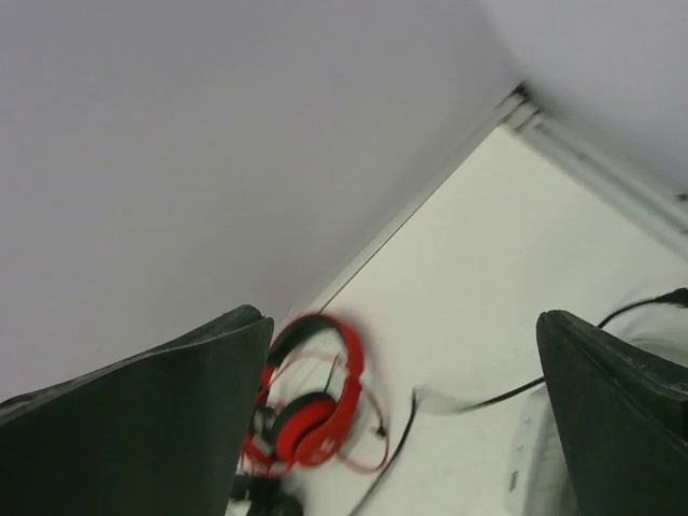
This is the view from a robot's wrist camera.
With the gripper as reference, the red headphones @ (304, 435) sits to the left.
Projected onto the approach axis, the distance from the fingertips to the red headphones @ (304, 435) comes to 100 millimeters.
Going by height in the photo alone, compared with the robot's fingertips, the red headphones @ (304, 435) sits lower.
